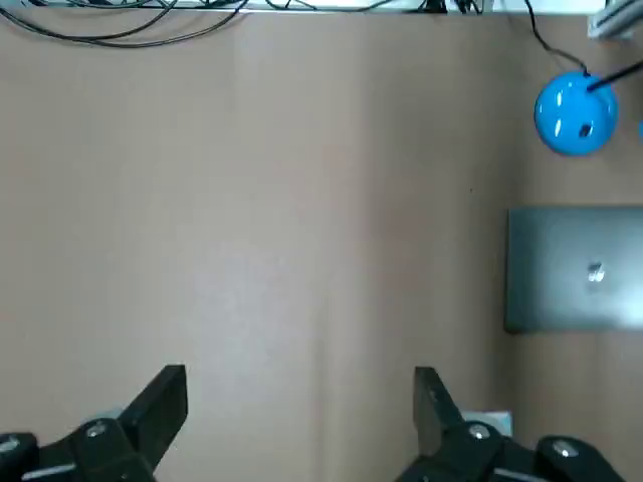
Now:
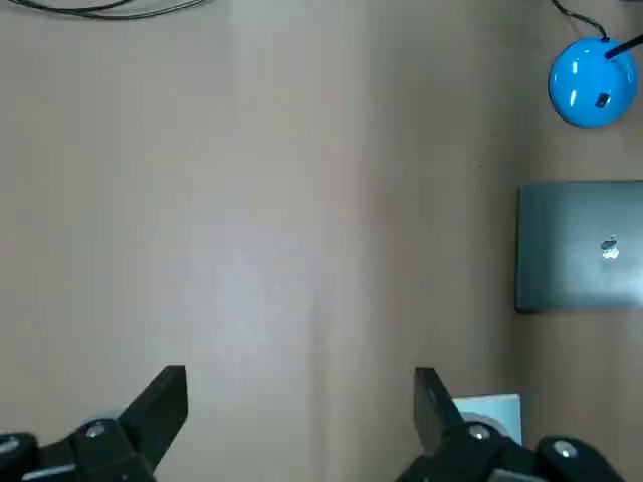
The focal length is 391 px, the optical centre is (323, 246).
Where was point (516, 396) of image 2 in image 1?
[507, 414]
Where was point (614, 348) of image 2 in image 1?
[601, 369]
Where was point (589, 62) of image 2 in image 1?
[572, 95]
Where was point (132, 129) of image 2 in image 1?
[137, 149]
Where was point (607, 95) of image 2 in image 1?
[589, 126]
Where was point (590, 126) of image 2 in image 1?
[574, 154]
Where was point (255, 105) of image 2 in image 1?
[256, 130]
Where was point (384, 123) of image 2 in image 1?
[379, 148]
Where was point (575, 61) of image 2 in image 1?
[559, 94]
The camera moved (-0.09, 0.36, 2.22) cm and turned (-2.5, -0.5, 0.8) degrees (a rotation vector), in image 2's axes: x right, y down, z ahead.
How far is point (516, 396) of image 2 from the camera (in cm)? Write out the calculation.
In image 1: (507, 414)
Lens distortion: small
Without the rotation = (507, 414) rotated by (2.5, 0.5, -0.8) degrees = (510, 392)
Parallax in x = 510 - 516 = -6 px, too small to triangulate
Estimated depth ≈ 67.5 cm
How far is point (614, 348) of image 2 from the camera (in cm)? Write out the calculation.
In image 1: (601, 369)
Lens distortion: small
Without the rotation = (601, 369) rotated by (2.5, 0.5, -0.8) degrees = (604, 347)
Parallax in x = 604 - 614 = -10 px
Pixels from centre = 604 - 323 = 281 px
Depth = (focal length · move right - pixels from centre · move ahead) / parallax = (391 · (-0.09) - 281 · 2.22) / (-10) = (-35.19 - 623.82) / (-10) = -659.01 / (-10) = 65.9 cm
